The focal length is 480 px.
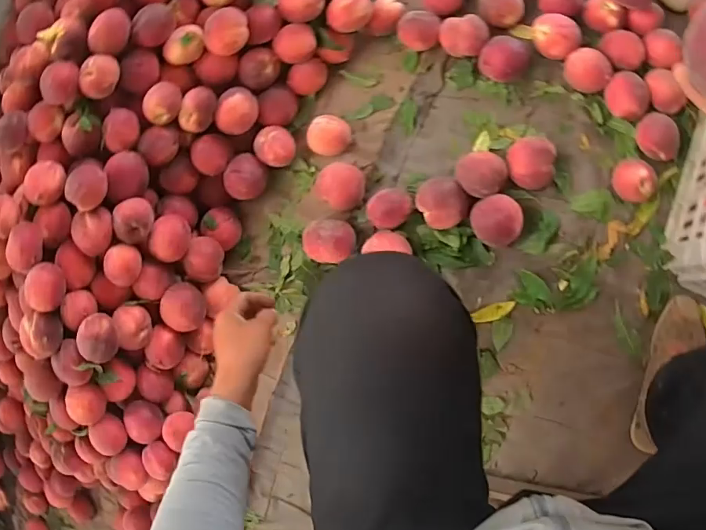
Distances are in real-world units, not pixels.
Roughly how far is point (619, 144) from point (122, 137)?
75.5 centimetres

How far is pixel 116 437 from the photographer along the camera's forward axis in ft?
2.267

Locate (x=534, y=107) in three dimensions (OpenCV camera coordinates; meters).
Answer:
(0.276, -0.253, 0.690)

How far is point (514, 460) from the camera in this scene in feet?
2.171

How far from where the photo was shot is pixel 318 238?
70.0cm

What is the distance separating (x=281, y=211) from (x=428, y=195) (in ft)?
0.813

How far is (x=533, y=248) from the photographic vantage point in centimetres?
66.6

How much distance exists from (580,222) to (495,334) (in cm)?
21.3

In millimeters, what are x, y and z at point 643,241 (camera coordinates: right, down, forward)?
(434, -41, 631)

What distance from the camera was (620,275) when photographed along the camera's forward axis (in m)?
0.638

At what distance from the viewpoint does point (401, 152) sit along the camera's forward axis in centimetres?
73.8

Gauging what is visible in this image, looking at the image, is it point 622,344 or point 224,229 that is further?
point 224,229

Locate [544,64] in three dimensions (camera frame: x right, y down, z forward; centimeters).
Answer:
(28.9, -32.6, 67.5)

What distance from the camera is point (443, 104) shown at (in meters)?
0.720

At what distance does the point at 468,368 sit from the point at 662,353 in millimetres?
433

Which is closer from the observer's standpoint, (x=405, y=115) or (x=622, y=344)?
(x=622, y=344)

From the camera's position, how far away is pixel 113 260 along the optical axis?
25.32 inches

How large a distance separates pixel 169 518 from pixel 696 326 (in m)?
0.721

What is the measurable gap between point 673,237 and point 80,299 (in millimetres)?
913

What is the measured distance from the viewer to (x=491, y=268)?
686mm
